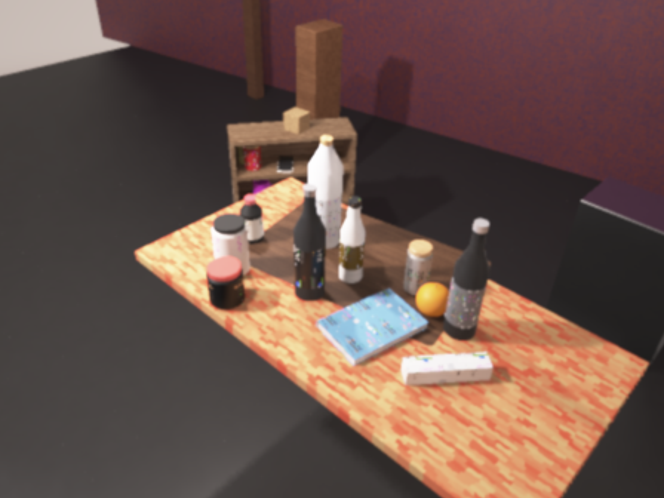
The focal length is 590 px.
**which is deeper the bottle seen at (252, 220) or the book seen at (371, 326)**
bottle

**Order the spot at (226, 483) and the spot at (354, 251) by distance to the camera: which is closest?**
spot at (354, 251)

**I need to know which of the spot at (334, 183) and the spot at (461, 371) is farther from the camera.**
spot at (334, 183)

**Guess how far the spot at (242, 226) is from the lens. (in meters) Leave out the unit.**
1.44

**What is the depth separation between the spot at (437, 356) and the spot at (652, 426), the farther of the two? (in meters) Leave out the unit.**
1.02

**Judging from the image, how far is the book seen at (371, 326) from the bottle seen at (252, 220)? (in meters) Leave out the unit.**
0.46

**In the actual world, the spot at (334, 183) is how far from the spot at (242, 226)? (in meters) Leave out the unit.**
0.26

